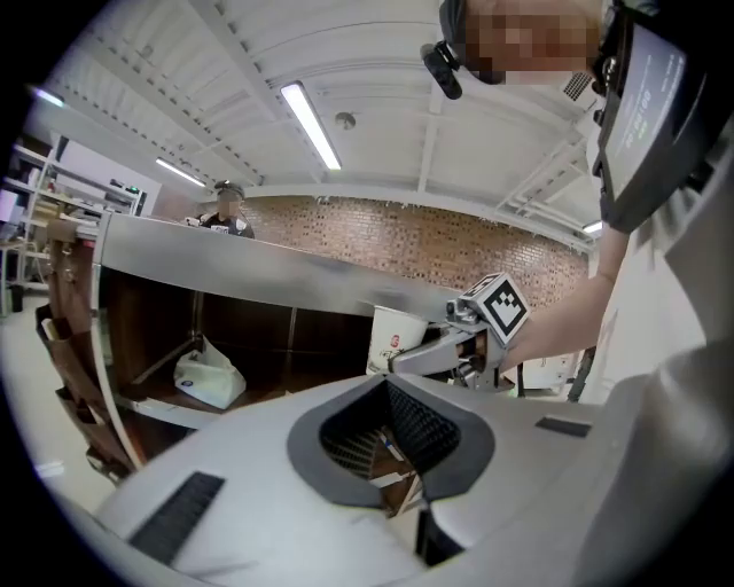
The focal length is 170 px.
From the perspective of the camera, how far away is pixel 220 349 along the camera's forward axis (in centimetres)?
43.7

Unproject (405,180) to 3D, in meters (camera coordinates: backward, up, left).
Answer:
(-2.288, 1.631, -0.466)

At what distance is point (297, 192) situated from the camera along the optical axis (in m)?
2.43

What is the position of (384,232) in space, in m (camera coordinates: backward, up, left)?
(-2.340, 0.818, -0.153)

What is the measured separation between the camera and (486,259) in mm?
2149

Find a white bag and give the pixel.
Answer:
(210, 375)

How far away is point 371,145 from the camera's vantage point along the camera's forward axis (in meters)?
1.71

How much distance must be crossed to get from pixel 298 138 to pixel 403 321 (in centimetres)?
247.0

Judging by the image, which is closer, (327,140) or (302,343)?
(302,343)

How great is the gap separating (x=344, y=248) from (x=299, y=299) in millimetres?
2272

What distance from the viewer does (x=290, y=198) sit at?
2488 millimetres

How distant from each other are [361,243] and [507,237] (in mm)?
2140

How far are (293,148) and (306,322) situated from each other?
8.296ft

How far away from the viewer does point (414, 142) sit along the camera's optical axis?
5.112 feet

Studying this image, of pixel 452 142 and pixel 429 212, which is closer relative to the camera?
pixel 452 142

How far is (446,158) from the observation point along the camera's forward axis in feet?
5.50

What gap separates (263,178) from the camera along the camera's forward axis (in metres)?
2.55

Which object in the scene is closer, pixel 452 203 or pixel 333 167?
pixel 333 167
